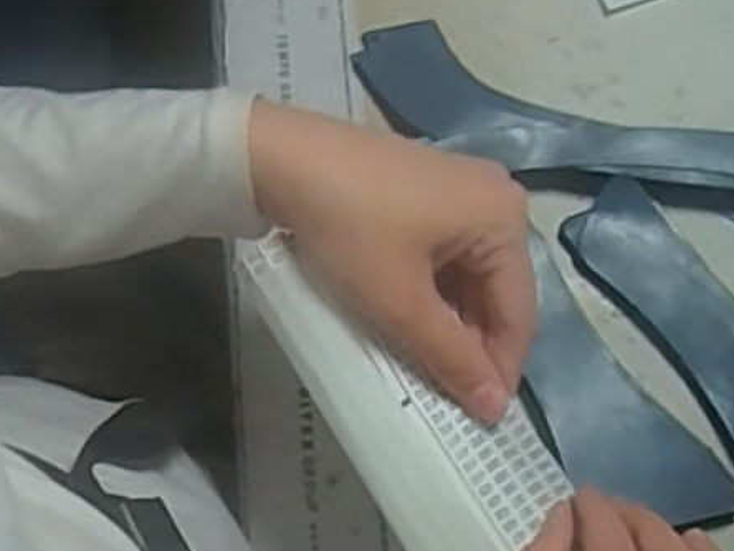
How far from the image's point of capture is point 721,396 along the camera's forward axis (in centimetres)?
45.0

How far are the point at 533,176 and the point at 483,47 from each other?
0.255 feet

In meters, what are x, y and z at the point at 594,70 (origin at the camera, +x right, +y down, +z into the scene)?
(0.111, -0.100, 0.501)

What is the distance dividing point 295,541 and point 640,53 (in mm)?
286

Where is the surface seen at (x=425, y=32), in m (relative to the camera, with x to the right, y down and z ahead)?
(0.029, -0.118, 0.499)

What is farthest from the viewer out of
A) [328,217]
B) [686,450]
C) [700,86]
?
[700,86]

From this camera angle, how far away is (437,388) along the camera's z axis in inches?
13.51

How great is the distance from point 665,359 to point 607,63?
0.487ft

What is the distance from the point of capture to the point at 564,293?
46.2 cm

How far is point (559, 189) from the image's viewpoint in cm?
47.8

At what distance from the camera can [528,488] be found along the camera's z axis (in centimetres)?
34.3

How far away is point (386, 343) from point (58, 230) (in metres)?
0.11

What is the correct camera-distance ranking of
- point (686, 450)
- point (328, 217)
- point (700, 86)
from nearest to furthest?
point (328, 217) → point (686, 450) → point (700, 86)

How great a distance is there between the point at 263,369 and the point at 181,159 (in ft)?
0.56

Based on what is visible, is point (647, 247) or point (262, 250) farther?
point (647, 247)

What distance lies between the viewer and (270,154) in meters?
0.32

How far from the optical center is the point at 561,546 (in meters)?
0.33

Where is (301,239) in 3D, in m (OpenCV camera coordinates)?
(-0.020, -0.011, 0.317)

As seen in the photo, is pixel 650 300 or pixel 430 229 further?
pixel 650 300

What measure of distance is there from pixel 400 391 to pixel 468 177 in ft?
0.24

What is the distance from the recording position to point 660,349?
0.46 metres

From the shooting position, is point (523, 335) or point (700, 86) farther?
point (700, 86)

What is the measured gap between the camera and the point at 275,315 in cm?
33.7
